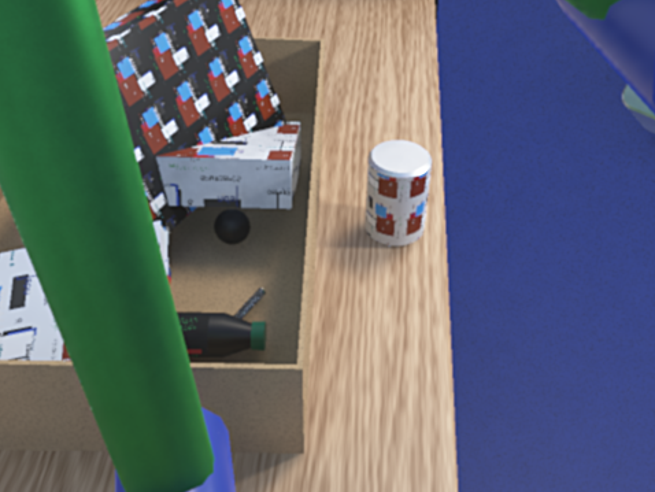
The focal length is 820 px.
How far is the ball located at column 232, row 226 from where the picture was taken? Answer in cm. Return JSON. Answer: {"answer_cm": 96.1}
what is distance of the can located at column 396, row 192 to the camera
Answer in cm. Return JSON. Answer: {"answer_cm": 93.6}
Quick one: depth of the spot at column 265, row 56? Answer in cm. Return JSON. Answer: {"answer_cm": 116.0}
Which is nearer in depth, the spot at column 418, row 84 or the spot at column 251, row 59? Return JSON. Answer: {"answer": "spot at column 251, row 59"}
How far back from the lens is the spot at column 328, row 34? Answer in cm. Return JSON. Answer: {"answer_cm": 141.7}
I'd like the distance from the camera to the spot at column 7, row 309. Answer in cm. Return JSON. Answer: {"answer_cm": 79.0}
